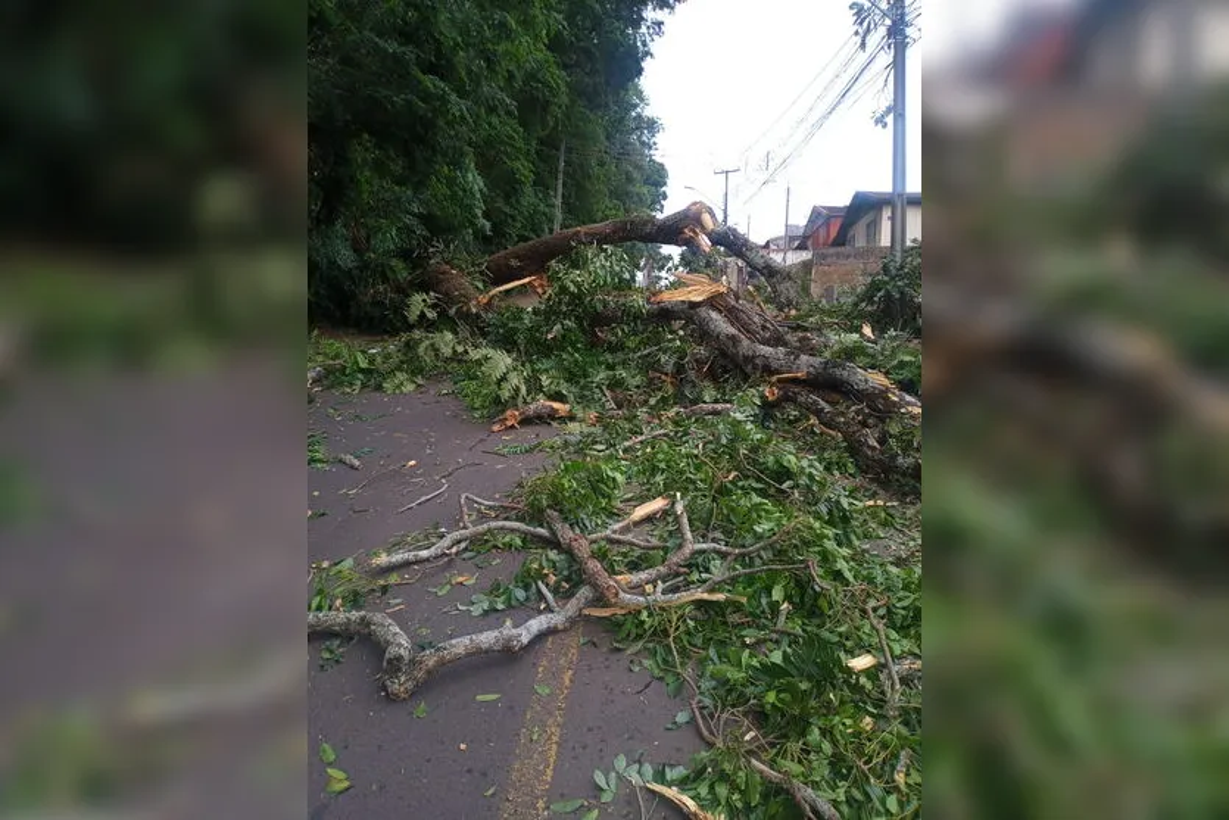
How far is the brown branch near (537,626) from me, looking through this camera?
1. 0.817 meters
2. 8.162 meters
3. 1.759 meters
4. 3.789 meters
4
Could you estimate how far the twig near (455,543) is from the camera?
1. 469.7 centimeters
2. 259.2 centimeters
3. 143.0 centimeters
1
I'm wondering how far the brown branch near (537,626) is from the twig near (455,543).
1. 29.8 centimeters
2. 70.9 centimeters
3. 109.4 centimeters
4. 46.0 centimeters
3
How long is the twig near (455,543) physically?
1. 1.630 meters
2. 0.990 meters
2
